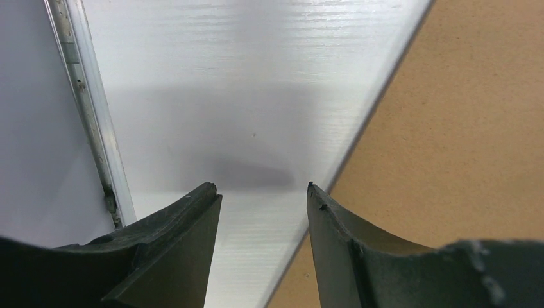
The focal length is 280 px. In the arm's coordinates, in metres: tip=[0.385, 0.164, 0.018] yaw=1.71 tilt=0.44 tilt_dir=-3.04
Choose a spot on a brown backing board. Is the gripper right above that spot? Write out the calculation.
Brown backing board: at (441, 179)
Where the gripper would land: (261, 179)
Error right in the picture ~ 0.103 m
Error up in the picture ~ 0.001 m
Picture right, in the arm's axes = (cos(yaw), sin(yaw)) = (cos(1.71), sin(1.71)) = (-0.139, 0.990)
Picture up, in the arm's axes = (-sin(yaw), cos(yaw)) = (-0.990, -0.139)
Move = error right * picture right + error up * picture up = 0.103 * (-0.139, 0.990) + 0.001 * (-0.990, -0.139) = (-0.015, 0.102) m
New position = tip + move = (0.385, 0.164) + (-0.015, 0.102) = (0.370, 0.266) m
Distance to move = sqrt((-0.015)**2 + 0.102**2) = 0.103 m
Lined up (within 0.02 m)? 0.103 >= 0.02, so no
